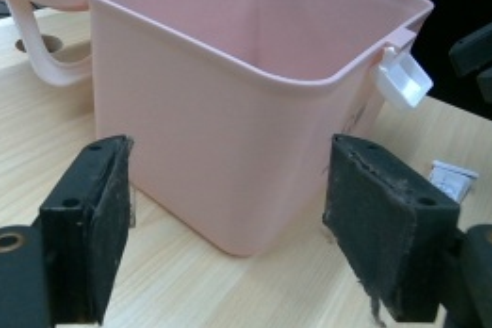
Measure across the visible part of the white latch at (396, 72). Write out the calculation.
Physical size ≈ 3.6 cm
Opposite edges: (383, 51), (416, 104)
Size in pixels = √((416 − 383)² + (104 − 51)²) = 62 px
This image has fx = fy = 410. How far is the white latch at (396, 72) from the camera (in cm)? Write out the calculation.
Distance from the camera = focal length × physical size / size in pixels = 410 × 3.6 / 62 = 23.8 cm
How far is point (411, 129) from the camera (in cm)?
40.2
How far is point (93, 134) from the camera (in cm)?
33.0
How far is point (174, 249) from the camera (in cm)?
24.9
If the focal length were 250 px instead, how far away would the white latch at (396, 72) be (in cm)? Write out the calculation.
Distance from the camera = focal length × physical size / size in pixels = 250 × 3.6 / 62 = 14.5 cm
